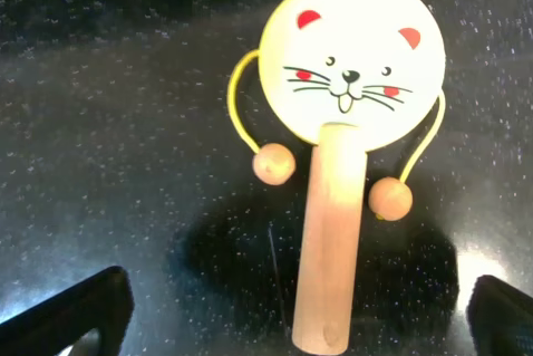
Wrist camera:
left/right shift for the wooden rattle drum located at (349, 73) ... Right by 13 millimetres
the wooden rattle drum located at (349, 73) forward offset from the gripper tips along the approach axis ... 26 millimetres
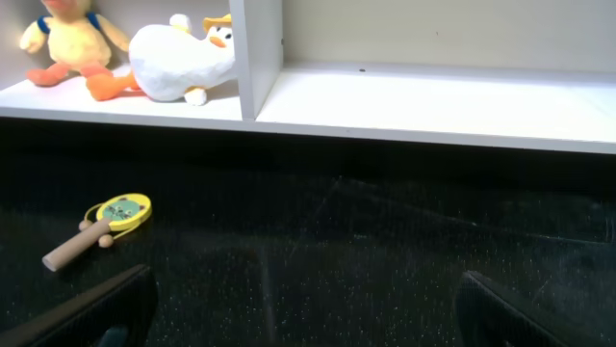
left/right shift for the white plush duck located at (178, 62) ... Left by 130 millimetres
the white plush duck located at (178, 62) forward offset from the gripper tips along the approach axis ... 248 millimetres
